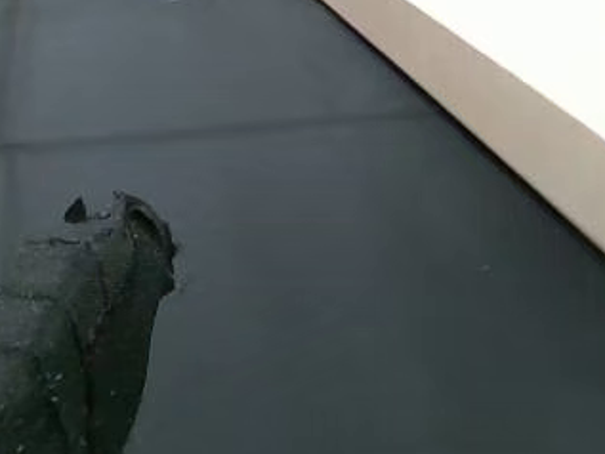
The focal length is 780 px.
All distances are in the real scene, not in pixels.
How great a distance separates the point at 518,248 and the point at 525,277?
0.015 meters

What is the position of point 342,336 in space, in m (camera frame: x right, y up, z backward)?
(0.011, -0.028, -0.202)

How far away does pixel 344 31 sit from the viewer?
0.412 m

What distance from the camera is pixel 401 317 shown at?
0.209 m

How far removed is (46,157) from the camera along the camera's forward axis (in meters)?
0.281

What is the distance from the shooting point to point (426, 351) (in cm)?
19.8

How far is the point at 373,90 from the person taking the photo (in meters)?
0.342

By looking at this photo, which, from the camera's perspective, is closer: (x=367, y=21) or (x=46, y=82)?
(x=46, y=82)

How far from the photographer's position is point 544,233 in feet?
0.804

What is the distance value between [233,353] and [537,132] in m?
0.136

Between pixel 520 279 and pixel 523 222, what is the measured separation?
3.2 centimetres

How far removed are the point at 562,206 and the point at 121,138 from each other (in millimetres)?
161

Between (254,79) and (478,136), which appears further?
(254,79)

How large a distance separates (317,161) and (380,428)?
0.417ft

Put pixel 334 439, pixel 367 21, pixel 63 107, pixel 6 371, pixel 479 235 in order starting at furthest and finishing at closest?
pixel 367 21 > pixel 63 107 > pixel 479 235 > pixel 334 439 > pixel 6 371

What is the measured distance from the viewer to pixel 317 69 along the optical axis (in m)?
0.360

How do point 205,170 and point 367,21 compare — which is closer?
point 205,170

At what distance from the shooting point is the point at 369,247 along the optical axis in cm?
23.8

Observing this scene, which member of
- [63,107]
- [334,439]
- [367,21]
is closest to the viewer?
[334,439]

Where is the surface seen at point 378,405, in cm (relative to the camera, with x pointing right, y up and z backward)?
(1.8, -4.0, -18.2)

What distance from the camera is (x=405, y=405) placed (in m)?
0.182

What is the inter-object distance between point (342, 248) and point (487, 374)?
0.208 feet

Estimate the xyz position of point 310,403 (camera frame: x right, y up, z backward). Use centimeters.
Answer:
(0.2, -4.0, -18.3)
